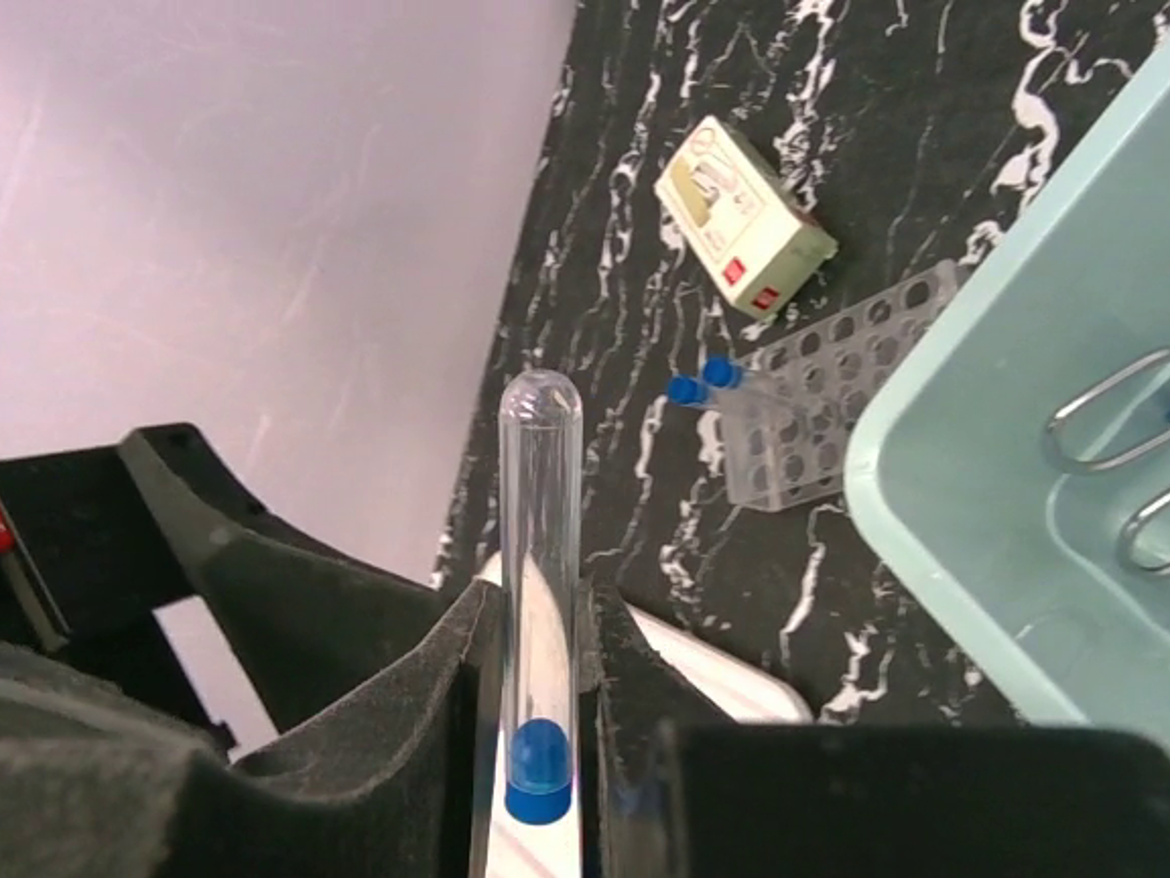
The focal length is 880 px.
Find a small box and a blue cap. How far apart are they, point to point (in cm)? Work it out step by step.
Small box: at (758, 242), depth ≈ 45.4 cm
Blue cap: at (724, 374), depth ≈ 39.6 cm
Difference in the image plane ≈ 8.1 cm
Depth difference = 45.4 - 39.6 = 5.8 cm
Total distance = sqrt(difference in the image plane^2 + depth difference^2) = sqrt(8.1^2 + 5.8^2) = 10.0 cm
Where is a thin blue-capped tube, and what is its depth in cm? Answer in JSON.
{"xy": [537, 405], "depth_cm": 13.0}
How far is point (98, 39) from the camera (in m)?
0.542
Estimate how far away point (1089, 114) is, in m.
0.369
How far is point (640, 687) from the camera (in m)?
0.094
